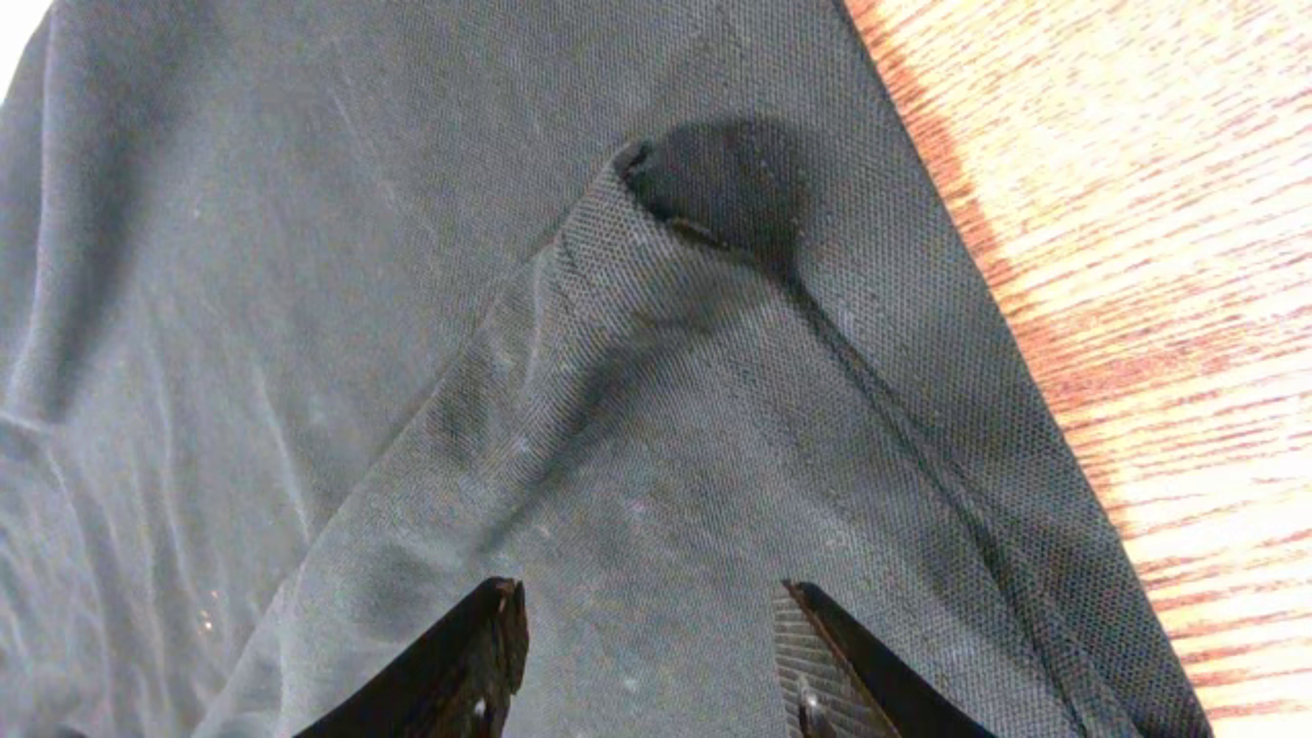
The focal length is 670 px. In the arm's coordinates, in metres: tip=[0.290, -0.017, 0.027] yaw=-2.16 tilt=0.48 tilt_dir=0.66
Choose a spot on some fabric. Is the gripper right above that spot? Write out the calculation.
Fabric: pixel (435, 341)
Spot straight below the gripper: (740, 497)
Error right in the picture ≈ -0.076 m
Error up in the picture ≈ 0.022 m
Picture right, in the arm's axes = (cos(yaw), sin(yaw)) = (cos(-2.16), sin(-2.16)) = (-0.556, -0.831)
Picture up, in the arm's axes = (-sin(yaw), cos(yaw)) = (0.831, -0.556)
Move = error right × picture right + error up × picture up = -0.076 × (-0.556, -0.831) + 0.022 × (0.831, -0.556) = (0.061, 0.051) m
Goal = tip + move = (0.290, -0.017) + (0.061, 0.051) = (0.351, 0.034) m
Distance to move = √(0.061² + 0.051²) = 0.080 m
Lined up (within 0.02 m)? 0.080 ≥ 0.02, so no
